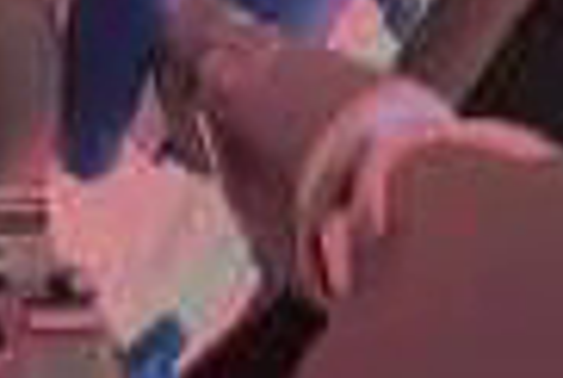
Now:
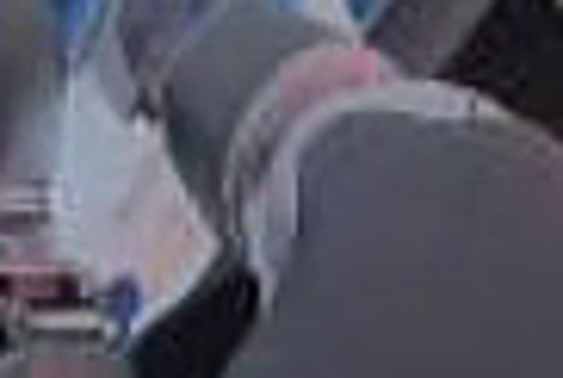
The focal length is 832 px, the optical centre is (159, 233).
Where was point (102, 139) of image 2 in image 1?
[128, 181]
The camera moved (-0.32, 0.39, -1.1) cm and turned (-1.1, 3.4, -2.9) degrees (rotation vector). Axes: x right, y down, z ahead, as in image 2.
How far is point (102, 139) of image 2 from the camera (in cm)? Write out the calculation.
In image 1: (128, 181)
Lens distortion: too large to triangulate
Depth by eye ≈ 23.3 cm
